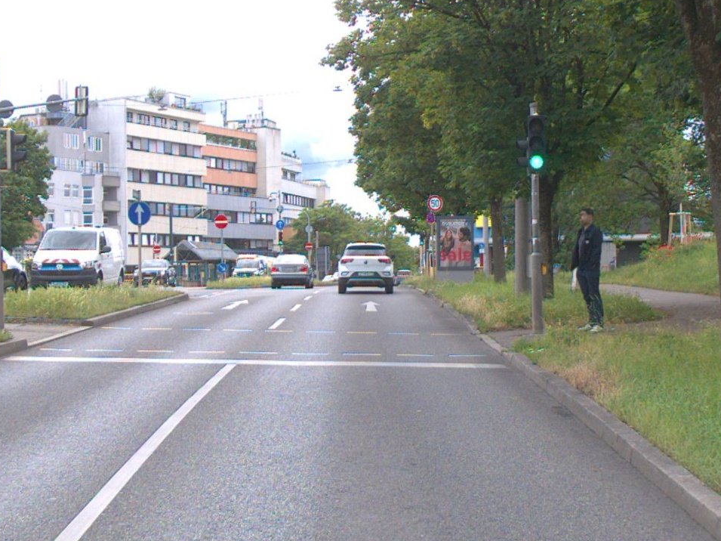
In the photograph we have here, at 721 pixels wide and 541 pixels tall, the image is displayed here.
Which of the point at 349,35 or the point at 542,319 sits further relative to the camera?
the point at 349,35

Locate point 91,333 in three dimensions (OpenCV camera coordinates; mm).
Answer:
(-4390, 973, 19873)

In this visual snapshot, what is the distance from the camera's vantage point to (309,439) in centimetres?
929

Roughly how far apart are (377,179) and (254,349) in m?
37.3

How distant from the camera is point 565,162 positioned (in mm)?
23371

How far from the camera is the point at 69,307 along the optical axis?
69.9ft

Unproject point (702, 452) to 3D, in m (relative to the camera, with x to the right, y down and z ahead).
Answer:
(2.12, 1.07, 7.62)

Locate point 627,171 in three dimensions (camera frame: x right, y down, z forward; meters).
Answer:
(11.69, -4.14, 53.43)

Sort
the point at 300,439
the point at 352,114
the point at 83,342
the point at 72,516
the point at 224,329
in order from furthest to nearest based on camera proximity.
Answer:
1. the point at 352,114
2. the point at 224,329
3. the point at 83,342
4. the point at 300,439
5. the point at 72,516

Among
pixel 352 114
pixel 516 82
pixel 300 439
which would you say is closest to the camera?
pixel 300 439

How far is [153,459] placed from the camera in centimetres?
837

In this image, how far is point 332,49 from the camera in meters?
23.7

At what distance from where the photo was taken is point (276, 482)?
767 centimetres

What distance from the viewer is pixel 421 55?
71.0ft

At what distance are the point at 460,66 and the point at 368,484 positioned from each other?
1840 centimetres

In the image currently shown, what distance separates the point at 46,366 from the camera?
1454 centimetres

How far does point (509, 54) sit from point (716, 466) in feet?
59.1

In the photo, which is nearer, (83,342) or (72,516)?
(72,516)

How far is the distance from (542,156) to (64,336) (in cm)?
946

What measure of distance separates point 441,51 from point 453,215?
35.5m

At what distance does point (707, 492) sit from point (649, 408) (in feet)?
6.79

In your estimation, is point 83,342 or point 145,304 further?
point 145,304

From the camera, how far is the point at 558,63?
22.1 m
